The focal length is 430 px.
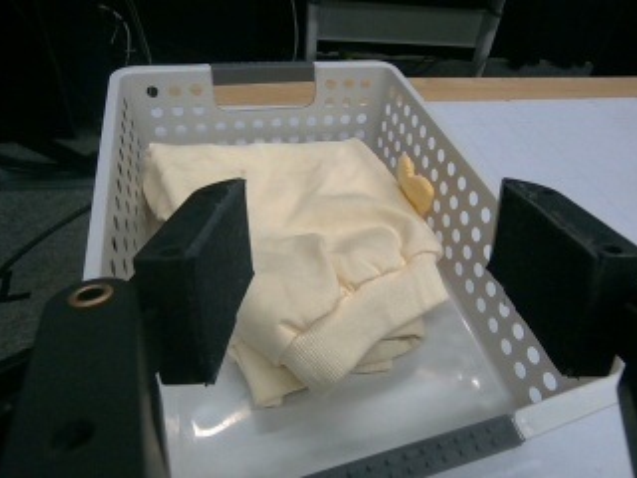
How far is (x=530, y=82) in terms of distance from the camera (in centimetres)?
57.8

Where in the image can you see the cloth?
(327, 239)

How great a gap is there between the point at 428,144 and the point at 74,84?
1301 mm

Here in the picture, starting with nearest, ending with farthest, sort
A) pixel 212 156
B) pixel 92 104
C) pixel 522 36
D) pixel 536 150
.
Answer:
pixel 212 156 → pixel 536 150 → pixel 92 104 → pixel 522 36

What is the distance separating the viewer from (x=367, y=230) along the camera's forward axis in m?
0.27

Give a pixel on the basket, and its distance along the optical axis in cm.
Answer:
(446,180), 28.0 cm

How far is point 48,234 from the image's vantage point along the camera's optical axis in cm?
117.8

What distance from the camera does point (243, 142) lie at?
1.168 feet

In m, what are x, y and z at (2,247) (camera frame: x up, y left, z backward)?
(-0.023, 0.793, -1.145)

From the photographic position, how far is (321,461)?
0.686 ft

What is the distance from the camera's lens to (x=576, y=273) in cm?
7.7

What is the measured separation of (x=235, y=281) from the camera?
10.0 centimetres

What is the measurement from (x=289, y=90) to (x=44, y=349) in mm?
469

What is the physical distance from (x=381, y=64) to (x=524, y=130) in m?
0.21

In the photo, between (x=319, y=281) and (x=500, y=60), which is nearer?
(x=319, y=281)

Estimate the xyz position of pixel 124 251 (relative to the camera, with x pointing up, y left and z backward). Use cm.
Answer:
(-0.7, 9.8, -22.6)

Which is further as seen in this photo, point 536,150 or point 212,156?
point 536,150

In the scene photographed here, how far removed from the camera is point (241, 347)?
219 millimetres

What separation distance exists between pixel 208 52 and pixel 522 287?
1751 millimetres
